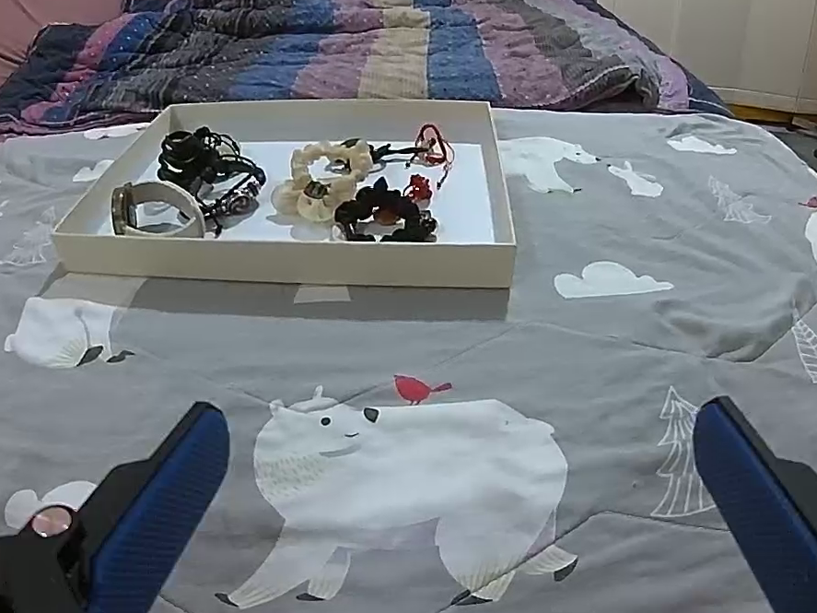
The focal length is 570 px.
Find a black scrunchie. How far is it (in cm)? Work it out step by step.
Location: (376, 198)
Opposite edges: (336, 208), (423, 210)
Size in the image = √((423 − 336)² + (210 − 208)²) = 87 px
Physical size ≈ 6.2 cm
Depth = focal length × physical size ÷ size in the image = 570 × 6.2 ÷ 87 = 40.6 cm
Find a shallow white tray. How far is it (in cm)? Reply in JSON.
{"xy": [263, 248], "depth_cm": 34.0}
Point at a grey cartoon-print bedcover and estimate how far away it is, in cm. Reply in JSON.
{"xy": [489, 452], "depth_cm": 26.0}
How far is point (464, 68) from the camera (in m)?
1.355
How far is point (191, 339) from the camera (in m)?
0.309
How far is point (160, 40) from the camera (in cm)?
161.1
